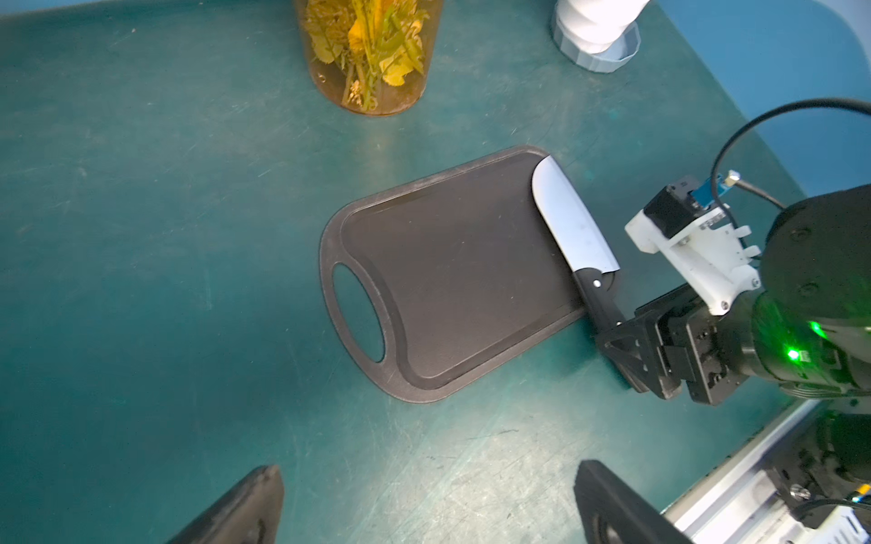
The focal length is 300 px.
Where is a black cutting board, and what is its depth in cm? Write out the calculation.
Position in the image: (446, 244)
Opposite edges: (333, 322), (556, 246)
Apparent span = √((556 − 333)² + (322 − 246)²) = 236 px
Actual span ≈ 24.9 cm
Depth = focal length × actual span / apparent span = 300 × 24.9 / 236 = 31.7 cm
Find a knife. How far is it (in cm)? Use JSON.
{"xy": [585, 248], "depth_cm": 34.0}
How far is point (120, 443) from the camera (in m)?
0.23
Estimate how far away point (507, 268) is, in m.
0.32
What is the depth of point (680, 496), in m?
0.29
